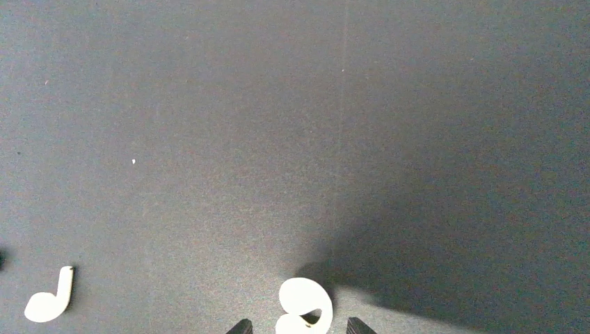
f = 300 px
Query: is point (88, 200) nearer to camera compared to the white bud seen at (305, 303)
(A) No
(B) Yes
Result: A
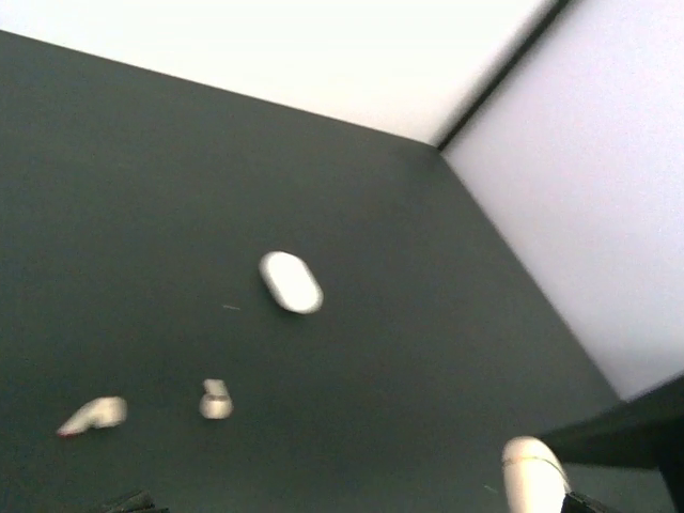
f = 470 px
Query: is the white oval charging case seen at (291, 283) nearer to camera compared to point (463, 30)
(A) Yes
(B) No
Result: A
